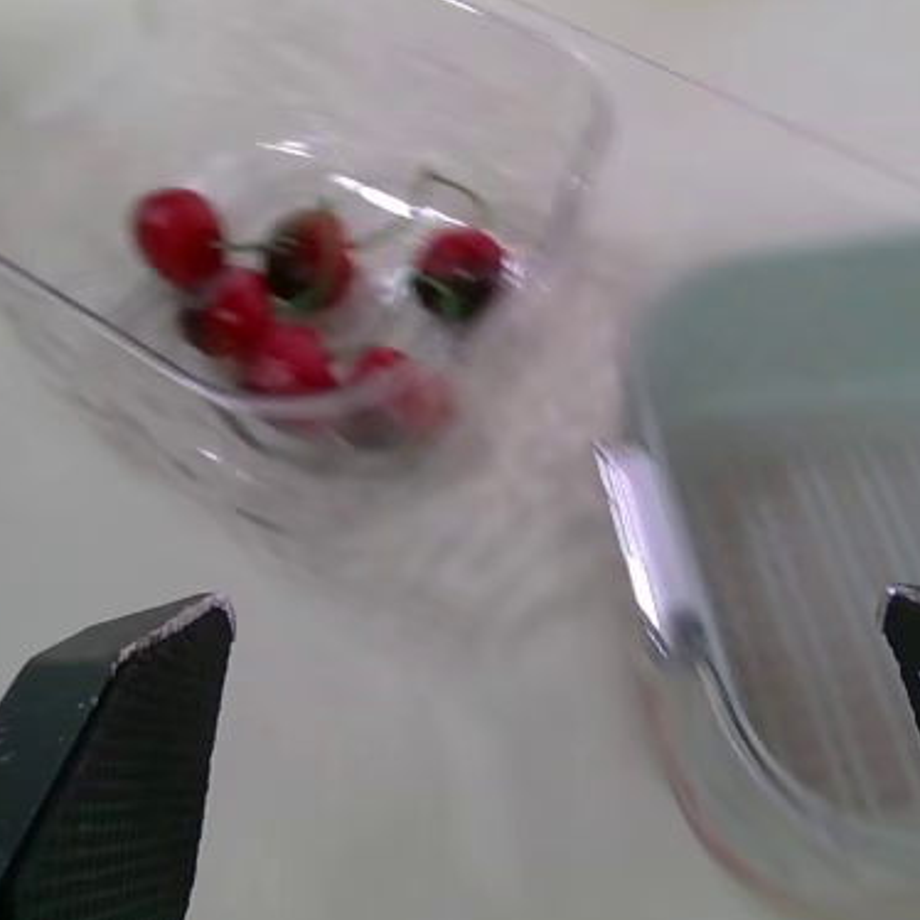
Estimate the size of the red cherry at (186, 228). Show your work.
Real span ≈ 2.6 cm
Edges: (151, 264), (210, 205)
Apparent span = √((210 − 151)² + (264 − 205)²) = 83 px
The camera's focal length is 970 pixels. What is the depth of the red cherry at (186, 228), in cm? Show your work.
Depth = focal length × real span ÷ apparent span = 970 × 2.6 ÷ 83 = 30.4 cm
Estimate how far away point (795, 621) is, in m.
0.26
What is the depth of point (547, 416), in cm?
29.2
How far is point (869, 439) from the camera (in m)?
0.28
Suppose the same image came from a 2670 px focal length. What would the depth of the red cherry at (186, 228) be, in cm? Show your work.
Depth = focal length × real span ÷ apparent span = 2670 × 2.6 ÷ 83 = 83.6 cm
